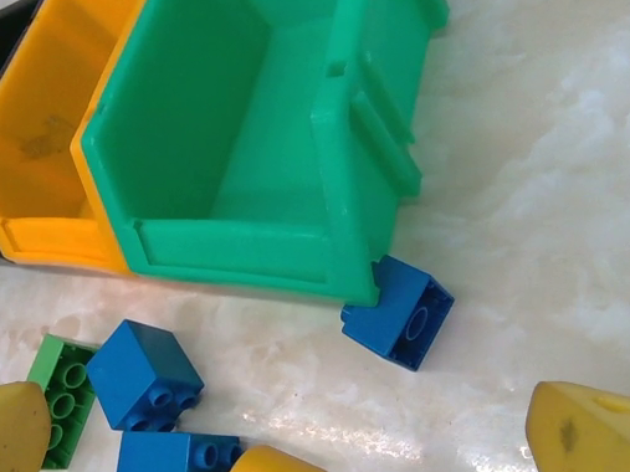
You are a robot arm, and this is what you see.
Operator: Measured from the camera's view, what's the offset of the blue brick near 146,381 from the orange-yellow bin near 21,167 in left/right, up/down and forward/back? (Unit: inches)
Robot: right 3.9, down 4.0 and back 3.4
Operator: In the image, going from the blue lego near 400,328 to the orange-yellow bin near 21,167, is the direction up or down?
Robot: up
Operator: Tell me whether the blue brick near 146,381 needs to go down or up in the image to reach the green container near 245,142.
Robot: up
